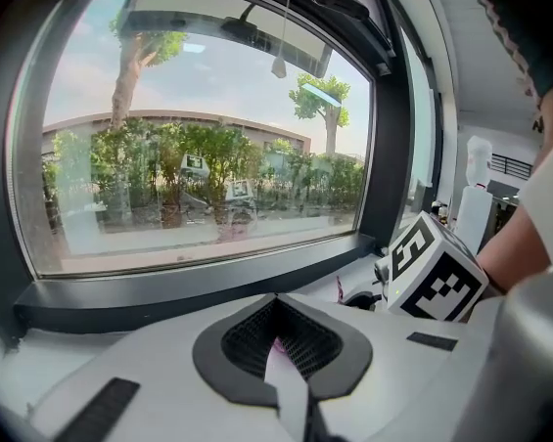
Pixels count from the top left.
The segment joining the surface at [215, 177] and the surface at [295, 246] has a length of 0.232 m.
Between the surface at [220, 206] and the surface at [377, 291], the one that lies farther from the camera is the surface at [220, 206].
In camera coordinates, the surface at [176, 184] has a depth of 0.206 m.
Of the surface at [172, 179] and the surface at [215, 177], the camera is closer to the surface at [172, 179].
The distance between the lens and the surface at [295, 246] is 0.351 m.
